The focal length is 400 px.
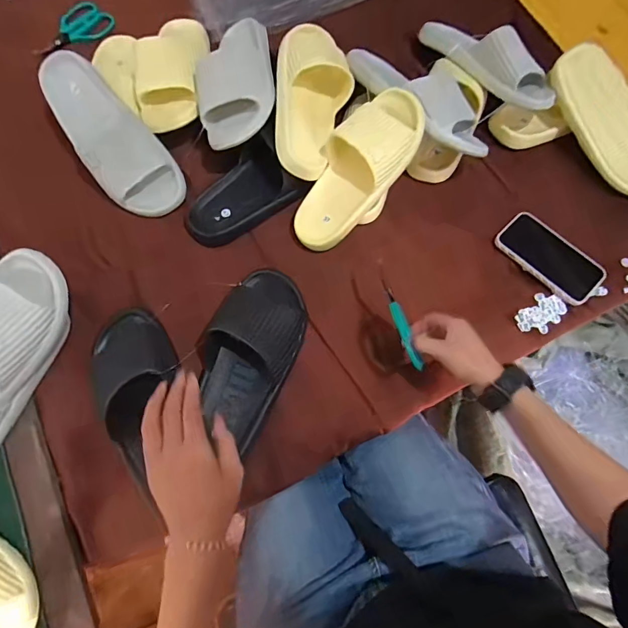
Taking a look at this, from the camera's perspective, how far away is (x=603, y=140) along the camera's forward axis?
614 mm

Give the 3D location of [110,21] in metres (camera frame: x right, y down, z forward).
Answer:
(-0.364, -0.521, 0.716)

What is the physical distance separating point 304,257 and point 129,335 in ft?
0.846

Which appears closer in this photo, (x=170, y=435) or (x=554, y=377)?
(x=170, y=435)

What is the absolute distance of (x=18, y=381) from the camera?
0.479 meters

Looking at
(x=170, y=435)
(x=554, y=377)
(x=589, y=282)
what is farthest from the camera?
(x=554, y=377)

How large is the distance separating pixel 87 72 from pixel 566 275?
2.448 feet

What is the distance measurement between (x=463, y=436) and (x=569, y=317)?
33.8 cm

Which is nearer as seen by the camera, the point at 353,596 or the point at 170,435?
the point at 170,435

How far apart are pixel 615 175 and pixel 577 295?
214 millimetres

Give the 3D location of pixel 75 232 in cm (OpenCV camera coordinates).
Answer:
(-35.5, -12.1, 59.6)

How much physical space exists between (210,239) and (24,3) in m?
0.612

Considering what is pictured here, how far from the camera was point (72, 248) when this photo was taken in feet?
1.918

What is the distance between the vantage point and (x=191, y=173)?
629mm

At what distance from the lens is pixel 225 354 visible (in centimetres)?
52.7

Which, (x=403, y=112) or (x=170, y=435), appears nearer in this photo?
(x=170, y=435)

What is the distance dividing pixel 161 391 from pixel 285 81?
0.447 metres

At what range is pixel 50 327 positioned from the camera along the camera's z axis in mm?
485

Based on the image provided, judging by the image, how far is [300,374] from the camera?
546 mm

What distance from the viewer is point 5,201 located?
0.605 m

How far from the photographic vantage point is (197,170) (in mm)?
631

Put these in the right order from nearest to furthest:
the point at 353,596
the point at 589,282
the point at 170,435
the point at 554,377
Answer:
the point at 170,435 → the point at 353,596 → the point at 589,282 → the point at 554,377

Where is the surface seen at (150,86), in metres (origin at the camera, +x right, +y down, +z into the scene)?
(-0.247, -0.344, 0.606)
